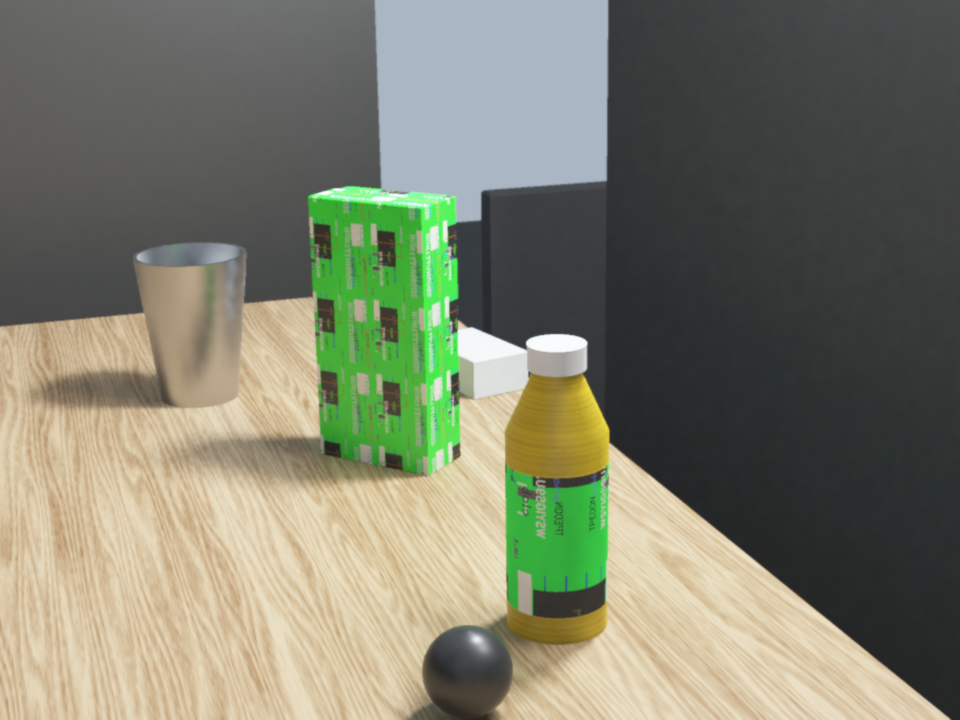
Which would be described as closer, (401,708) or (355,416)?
(401,708)

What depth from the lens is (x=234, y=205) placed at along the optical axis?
159.9cm

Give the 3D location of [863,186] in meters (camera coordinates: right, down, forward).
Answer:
(0.280, -0.127, 1.093)

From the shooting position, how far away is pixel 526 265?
2337 millimetres

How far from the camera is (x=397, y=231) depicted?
0.96 m

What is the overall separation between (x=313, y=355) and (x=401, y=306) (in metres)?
0.32

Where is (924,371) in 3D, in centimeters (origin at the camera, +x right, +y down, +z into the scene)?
(31.1, 0.8, 104.5)

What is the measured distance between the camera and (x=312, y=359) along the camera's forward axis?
126.5 centimetres

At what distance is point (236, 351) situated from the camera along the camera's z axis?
115.2cm

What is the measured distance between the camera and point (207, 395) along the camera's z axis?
3.752 feet

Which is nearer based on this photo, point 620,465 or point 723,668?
point 723,668

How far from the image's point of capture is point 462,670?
678mm

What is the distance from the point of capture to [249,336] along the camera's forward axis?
1.34 metres

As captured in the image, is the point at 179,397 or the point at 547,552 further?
the point at 179,397

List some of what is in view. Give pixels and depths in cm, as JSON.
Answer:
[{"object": "ball", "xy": [467, 671], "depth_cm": 67.8}]

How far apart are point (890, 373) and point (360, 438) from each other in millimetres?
388

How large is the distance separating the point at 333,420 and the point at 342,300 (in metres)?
0.09

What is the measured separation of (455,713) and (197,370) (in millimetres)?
515
